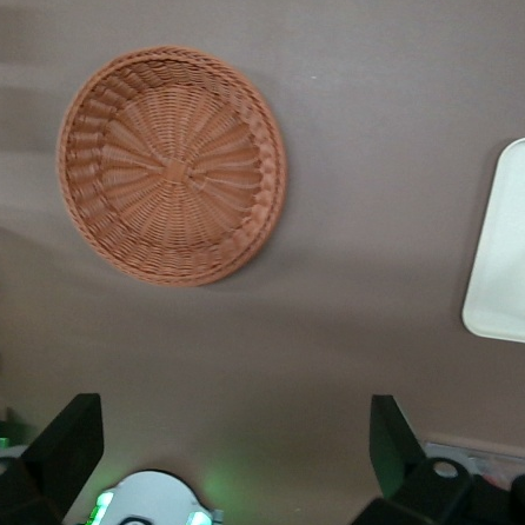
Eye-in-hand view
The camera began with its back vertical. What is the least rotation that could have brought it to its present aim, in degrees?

74°

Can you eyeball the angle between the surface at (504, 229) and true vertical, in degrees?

90°

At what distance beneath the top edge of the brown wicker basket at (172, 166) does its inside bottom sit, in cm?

5 cm

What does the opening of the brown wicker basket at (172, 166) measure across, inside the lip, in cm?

28 cm

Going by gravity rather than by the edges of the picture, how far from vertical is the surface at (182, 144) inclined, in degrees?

87°

